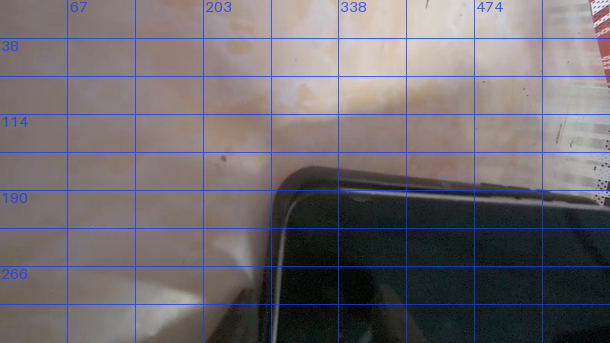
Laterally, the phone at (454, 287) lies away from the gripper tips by 0.05 metres to the right.
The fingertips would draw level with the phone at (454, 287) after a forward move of 0.01 metres.
